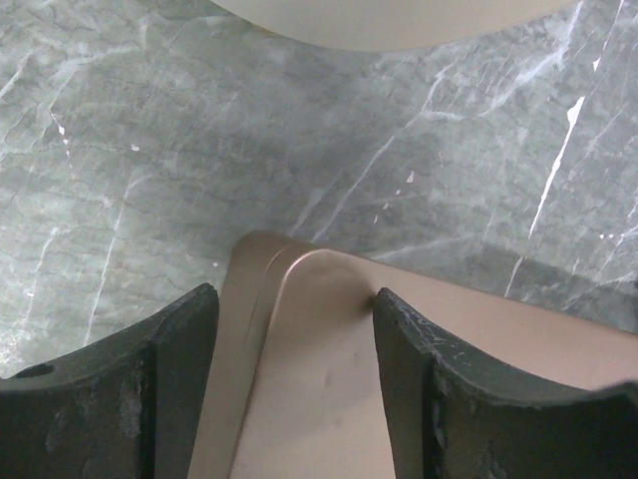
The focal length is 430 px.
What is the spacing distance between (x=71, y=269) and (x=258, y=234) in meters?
0.08

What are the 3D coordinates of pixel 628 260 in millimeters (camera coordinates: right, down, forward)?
(233, 16, 325)

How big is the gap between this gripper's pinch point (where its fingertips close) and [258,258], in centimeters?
2.1

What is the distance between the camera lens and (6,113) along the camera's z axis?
15.3cm

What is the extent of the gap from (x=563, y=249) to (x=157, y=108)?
0.874 ft

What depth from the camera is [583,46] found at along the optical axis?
277 millimetres

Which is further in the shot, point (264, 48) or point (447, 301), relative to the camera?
point (264, 48)

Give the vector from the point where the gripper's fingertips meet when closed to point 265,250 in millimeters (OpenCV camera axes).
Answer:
(-12, -14, 13)

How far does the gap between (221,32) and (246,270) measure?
10.2 centimetres

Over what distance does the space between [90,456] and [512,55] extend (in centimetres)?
27.8

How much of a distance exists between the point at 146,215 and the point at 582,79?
11.05 inches

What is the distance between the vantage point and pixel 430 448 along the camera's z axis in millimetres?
79

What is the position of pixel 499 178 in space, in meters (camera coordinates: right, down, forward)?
(0.109, -0.037, 0.259)

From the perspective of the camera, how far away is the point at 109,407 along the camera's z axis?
0.225 feet

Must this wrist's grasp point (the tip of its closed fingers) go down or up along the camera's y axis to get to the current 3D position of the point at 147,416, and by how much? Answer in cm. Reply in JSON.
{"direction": "down", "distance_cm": 1.7}

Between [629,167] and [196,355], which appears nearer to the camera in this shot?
[196,355]

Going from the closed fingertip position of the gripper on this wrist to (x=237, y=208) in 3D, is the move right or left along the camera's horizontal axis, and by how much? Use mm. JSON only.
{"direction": "left", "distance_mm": 28}

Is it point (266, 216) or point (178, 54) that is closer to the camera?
point (178, 54)

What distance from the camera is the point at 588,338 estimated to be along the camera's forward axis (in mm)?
201

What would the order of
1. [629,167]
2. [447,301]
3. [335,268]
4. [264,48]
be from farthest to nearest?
1. [629,167]
2. [264,48]
3. [447,301]
4. [335,268]

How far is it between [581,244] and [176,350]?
29.3 centimetres

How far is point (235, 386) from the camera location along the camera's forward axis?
14.2 centimetres

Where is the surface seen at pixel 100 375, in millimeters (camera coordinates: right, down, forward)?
(-37, 23, 71)

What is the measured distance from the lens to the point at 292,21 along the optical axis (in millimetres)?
141

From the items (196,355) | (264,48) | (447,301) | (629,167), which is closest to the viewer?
(196,355)

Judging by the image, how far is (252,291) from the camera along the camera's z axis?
151 millimetres

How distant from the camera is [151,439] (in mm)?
87
